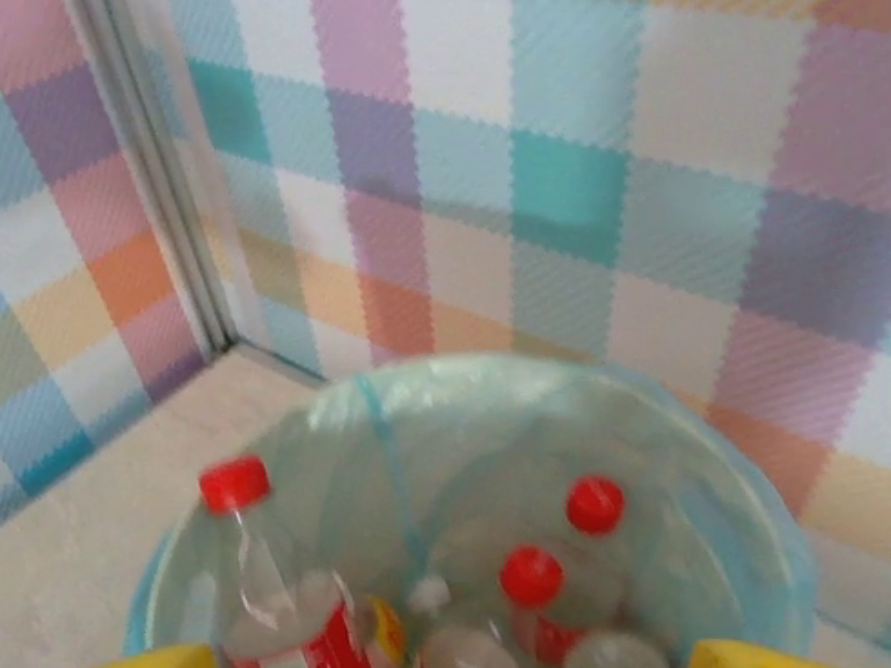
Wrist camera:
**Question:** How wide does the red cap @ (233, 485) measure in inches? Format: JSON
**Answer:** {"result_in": 1.1}

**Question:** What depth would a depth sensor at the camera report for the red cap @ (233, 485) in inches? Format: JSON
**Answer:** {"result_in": 12.5}

